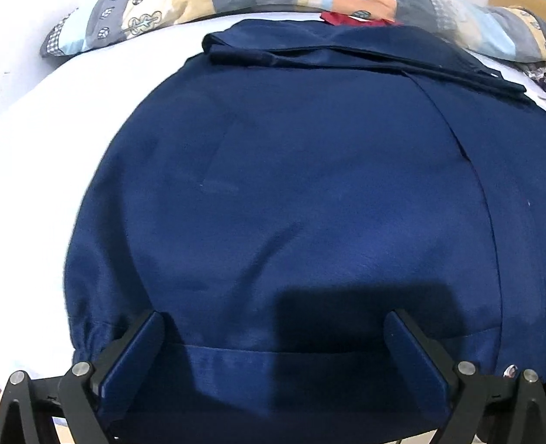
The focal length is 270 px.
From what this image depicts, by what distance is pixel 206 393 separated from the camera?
3.43 inches

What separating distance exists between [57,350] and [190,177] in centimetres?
12.4

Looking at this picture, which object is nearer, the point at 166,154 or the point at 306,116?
the point at 166,154

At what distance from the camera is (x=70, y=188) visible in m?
0.17

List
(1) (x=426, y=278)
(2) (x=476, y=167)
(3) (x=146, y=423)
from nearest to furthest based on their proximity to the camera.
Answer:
(3) (x=146, y=423)
(1) (x=426, y=278)
(2) (x=476, y=167)

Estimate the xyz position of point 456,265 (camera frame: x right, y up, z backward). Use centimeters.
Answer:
(9.5, -2.1, -11.3)

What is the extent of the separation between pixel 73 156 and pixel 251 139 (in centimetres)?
17.8

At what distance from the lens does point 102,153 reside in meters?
0.19

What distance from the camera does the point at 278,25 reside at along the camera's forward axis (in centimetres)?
31.3

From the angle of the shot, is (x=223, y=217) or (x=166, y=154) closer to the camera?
(x=223, y=217)

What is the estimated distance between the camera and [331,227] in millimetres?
126

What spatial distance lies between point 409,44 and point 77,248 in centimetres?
40.1

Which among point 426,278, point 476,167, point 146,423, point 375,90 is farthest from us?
point 375,90

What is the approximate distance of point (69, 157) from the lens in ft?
0.65

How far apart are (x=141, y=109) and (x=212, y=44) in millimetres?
136

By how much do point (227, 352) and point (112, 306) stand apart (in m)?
0.06

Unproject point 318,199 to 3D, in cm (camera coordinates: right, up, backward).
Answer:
(2.3, 1.2, -13.5)

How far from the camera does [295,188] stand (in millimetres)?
140

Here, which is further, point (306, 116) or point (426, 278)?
point (306, 116)

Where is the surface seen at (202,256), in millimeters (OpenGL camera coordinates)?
(-32, -15, -116)

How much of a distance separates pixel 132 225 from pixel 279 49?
23.7cm

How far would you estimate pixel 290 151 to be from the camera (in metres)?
0.16

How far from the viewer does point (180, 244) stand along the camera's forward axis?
0.393 feet
